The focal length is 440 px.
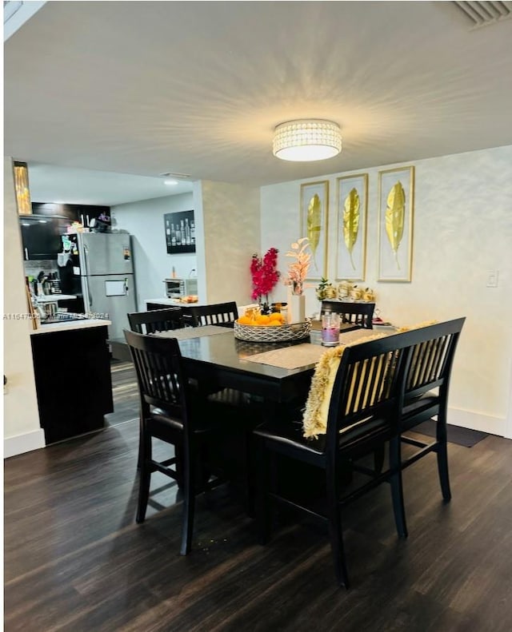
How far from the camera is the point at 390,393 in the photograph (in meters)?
2.10

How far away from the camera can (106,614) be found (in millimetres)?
1692

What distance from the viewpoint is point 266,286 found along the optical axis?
4.63 m

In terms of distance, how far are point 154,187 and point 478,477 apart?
4540mm

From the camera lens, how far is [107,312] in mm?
6484

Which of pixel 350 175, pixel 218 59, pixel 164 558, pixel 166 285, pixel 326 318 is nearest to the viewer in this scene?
pixel 218 59

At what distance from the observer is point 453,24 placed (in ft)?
4.66

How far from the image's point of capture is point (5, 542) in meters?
2.17

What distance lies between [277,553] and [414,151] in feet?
9.10

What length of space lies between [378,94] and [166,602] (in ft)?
7.72

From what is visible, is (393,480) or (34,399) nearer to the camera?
(393,480)

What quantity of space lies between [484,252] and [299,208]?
1772mm

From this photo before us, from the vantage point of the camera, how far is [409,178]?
359 cm

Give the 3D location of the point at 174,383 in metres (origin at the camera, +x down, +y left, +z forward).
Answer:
(0.31, 0.38, 2.07)

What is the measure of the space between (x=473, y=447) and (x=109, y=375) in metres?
2.81

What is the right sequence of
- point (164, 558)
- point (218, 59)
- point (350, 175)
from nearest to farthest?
point (218, 59) < point (164, 558) < point (350, 175)

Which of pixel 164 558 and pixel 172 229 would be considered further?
pixel 172 229

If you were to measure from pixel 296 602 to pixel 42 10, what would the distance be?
87.4 inches

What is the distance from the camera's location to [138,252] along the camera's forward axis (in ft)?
22.5

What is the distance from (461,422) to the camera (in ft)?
11.5

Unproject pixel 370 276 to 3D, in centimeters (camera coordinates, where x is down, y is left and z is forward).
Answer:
(-36, -102, 394)

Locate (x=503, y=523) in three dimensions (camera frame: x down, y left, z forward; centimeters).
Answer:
(105, -125, 223)

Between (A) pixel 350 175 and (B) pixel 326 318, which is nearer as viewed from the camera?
(B) pixel 326 318
